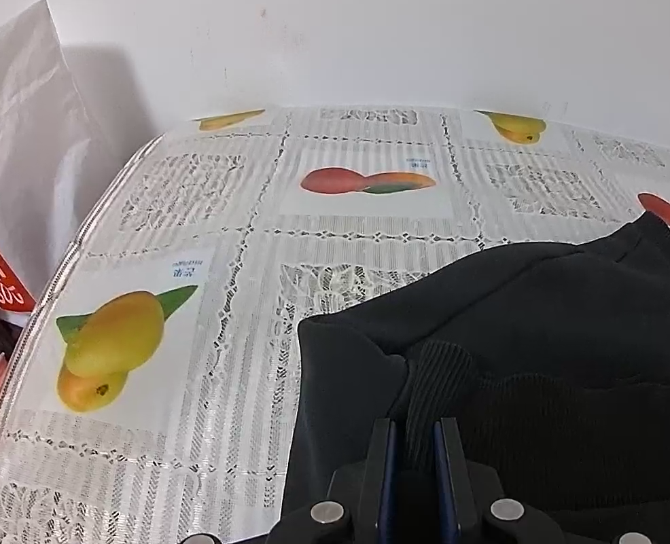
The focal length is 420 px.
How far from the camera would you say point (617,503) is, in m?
Approximately 0.097 metres.
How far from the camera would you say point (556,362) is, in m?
Approximately 0.140 metres.
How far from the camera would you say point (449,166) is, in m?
Approximately 0.266 metres.
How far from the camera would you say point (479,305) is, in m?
Approximately 0.161 metres.
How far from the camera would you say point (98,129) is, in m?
Approximately 0.333 metres.
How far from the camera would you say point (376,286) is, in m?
Approximately 0.188 metres.
